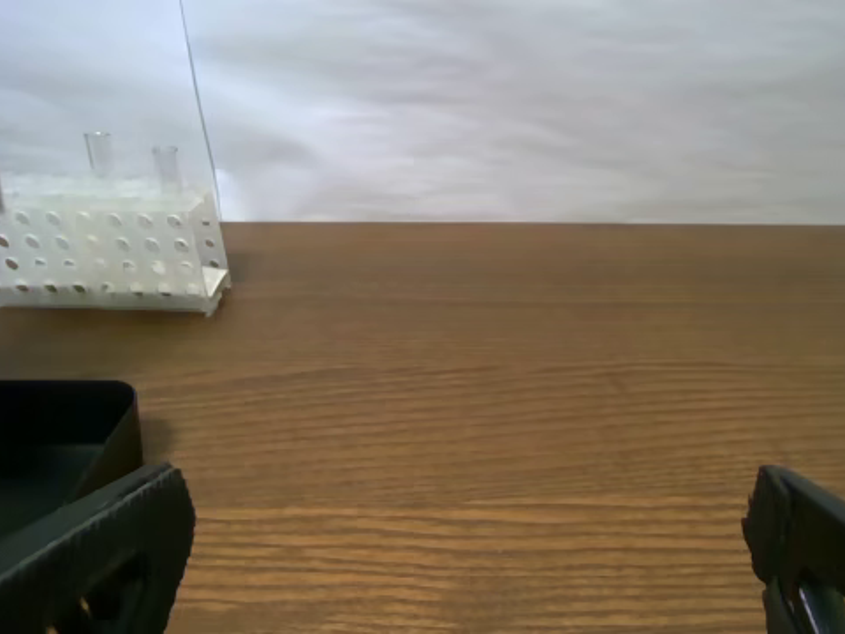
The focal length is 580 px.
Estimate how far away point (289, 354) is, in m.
0.42
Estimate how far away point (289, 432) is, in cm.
35.0
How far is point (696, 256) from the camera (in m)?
0.58
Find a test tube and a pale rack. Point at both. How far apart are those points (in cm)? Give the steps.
Test tube: pixel (101, 150), depth ≈ 54.1 cm
Pale rack: pixel (95, 243), depth ≈ 42.5 cm
Gap across the image ≈ 12.7 cm
Depth gap = 54.1 - 42.5 = 11.6 cm
Straight-line distance = sqrt(gap across the image^2 + depth gap^2) = sqrt(12.7^2 + 11.6^2) = 17.2 cm
